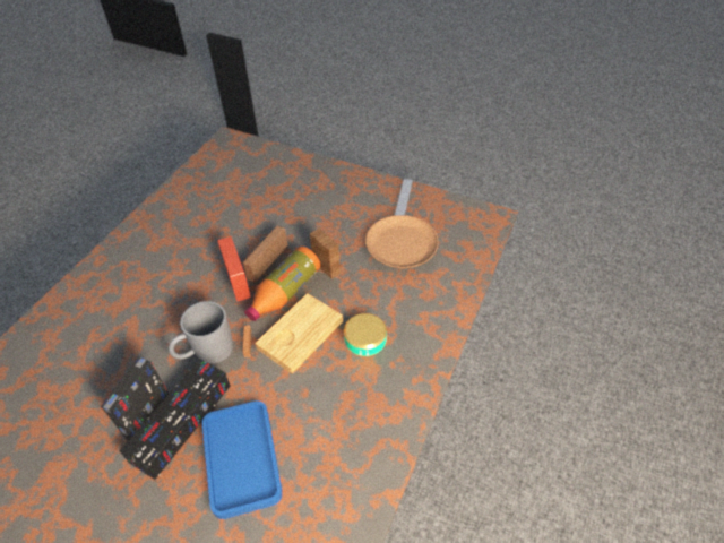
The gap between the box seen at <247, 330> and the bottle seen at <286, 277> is 1.1cm.
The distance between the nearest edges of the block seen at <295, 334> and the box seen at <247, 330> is 1.2cm.
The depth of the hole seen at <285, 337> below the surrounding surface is 1.0cm.
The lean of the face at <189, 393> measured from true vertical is 90°.
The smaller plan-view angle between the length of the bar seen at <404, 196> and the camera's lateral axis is 78°.
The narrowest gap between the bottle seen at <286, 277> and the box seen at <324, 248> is 0.9cm.
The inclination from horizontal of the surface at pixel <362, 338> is 1°.
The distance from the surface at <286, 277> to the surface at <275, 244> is 12.4cm.
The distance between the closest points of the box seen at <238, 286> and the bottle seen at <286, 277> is 2.1cm.
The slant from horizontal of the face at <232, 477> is 0°.
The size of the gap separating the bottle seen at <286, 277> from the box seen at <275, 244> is 4.0cm.
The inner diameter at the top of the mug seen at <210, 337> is 7.7cm.
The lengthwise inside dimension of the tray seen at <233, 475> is 17.3cm.
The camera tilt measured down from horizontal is 49°.
